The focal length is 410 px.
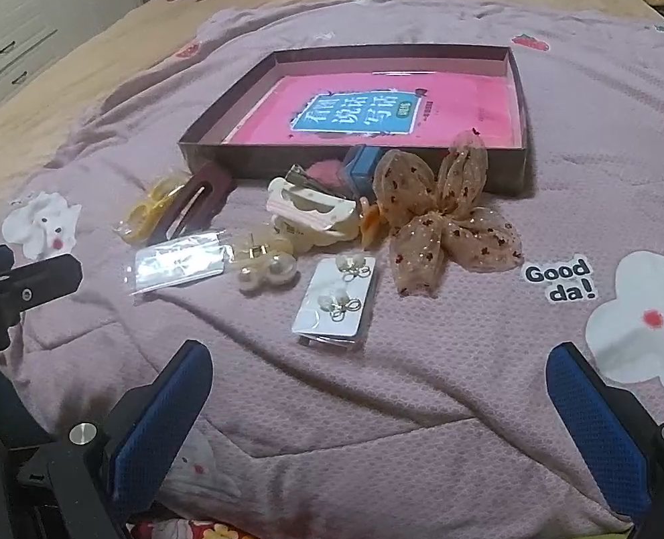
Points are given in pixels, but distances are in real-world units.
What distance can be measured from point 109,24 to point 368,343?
2.993 metres

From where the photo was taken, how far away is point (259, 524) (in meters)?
0.262

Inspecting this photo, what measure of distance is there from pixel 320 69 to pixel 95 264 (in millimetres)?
358

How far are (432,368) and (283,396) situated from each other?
8.8 centimetres

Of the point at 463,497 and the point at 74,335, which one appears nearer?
the point at 463,497

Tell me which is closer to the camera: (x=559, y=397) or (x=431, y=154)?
(x=559, y=397)

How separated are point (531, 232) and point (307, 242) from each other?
0.158 metres

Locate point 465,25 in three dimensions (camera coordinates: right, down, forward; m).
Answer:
(0.200, -0.377, 0.531)

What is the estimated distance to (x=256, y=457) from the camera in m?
0.237

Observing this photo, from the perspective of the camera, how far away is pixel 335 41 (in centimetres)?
54.2

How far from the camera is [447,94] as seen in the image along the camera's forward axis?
0.399m

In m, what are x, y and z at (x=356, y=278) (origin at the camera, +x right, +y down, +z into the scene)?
(0.015, 0.005, 0.256)

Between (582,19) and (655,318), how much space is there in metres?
0.620

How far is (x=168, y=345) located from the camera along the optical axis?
0.260m

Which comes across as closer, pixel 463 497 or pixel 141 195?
pixel 463 497

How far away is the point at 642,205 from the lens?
0.806 ft

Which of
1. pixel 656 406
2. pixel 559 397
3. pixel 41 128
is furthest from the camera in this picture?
pixel 41 128

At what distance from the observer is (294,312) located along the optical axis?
25.9 centimetres

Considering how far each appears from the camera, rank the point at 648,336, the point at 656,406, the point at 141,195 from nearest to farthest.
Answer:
the point at 656,406
the point at 648,336
the point at 141,195

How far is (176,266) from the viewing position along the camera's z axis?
11.71 inches

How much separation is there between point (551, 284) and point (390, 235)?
0.110m

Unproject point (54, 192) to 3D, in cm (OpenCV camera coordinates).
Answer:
(-35.3, -8.6, 42.5)

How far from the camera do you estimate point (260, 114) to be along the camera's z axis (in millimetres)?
441
